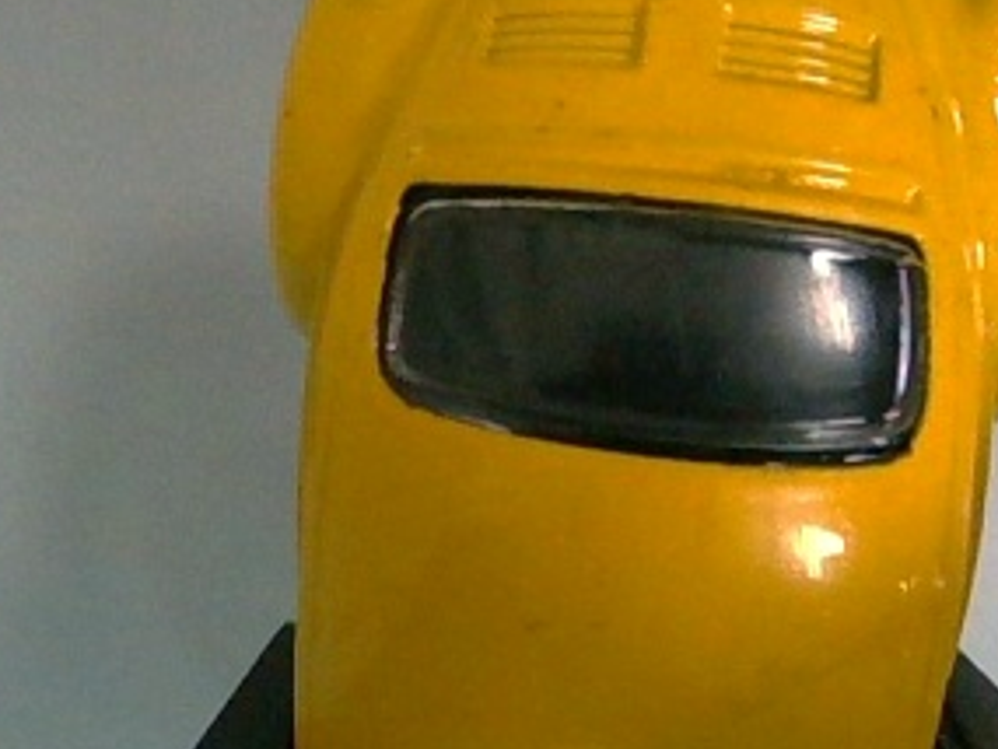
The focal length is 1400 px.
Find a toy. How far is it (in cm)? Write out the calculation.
Location: (646, 498)
Opposite edges: (307, 376), (984, 489)
Apparent size = sqrt((984 - 307)^2 + (489 - 376)^2) = 686 px
True size: about 3.5 cm
Distance from the camera = focal length * true size / apparent size = 1400 * 3.5 / 686 = 7.1 cm
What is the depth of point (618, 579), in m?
0.07
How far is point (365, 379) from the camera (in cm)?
6.9
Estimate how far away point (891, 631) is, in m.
0.07
